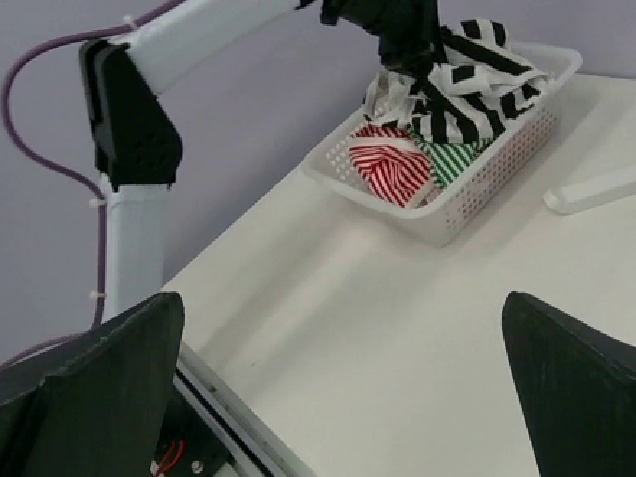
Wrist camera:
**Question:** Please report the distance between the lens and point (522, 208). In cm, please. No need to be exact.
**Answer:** Around 72 cm.

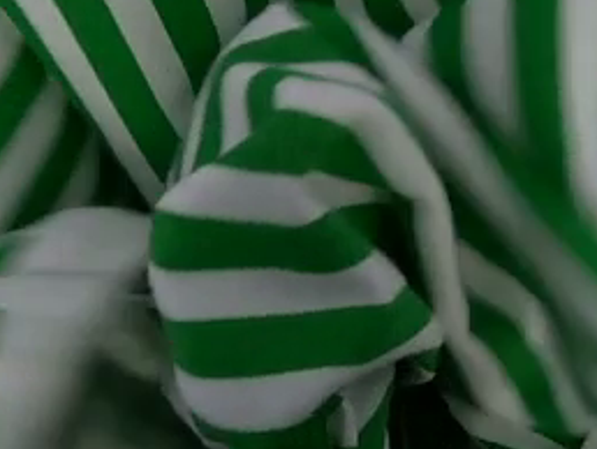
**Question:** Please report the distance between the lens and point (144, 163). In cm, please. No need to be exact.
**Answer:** Around 12 cm.

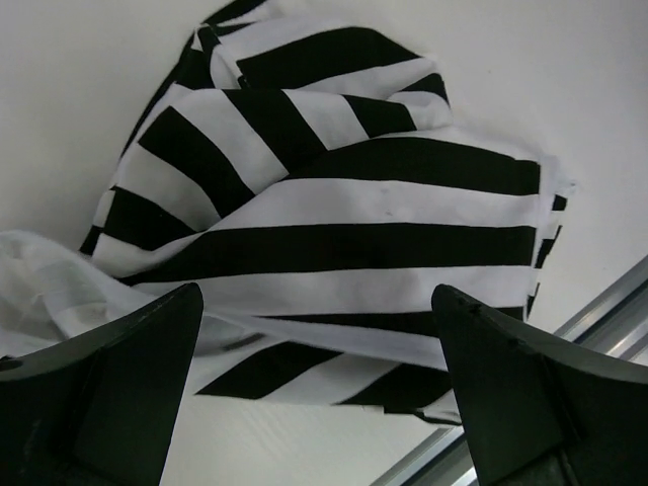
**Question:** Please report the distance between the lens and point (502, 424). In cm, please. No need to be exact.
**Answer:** Around 10 cm.

